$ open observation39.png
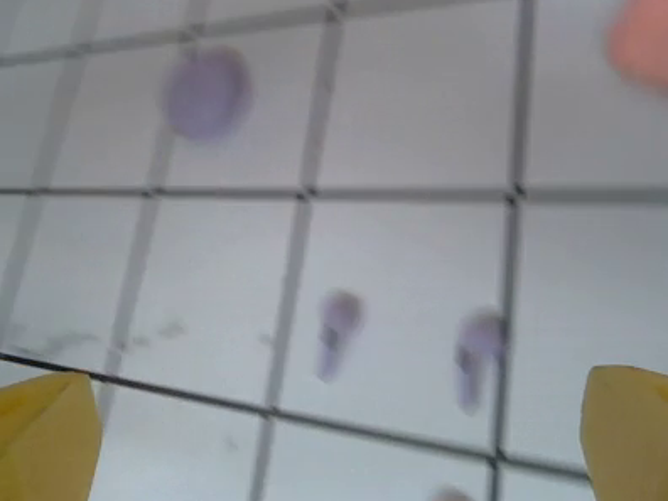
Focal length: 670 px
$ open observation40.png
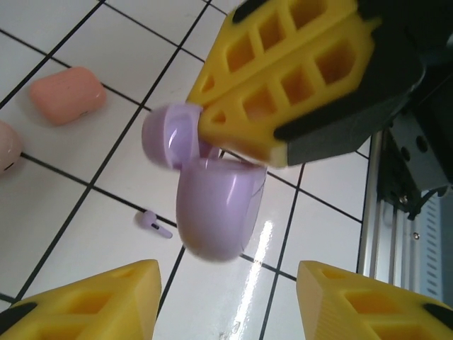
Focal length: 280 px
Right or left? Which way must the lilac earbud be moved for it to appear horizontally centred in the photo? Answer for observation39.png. left
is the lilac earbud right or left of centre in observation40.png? left
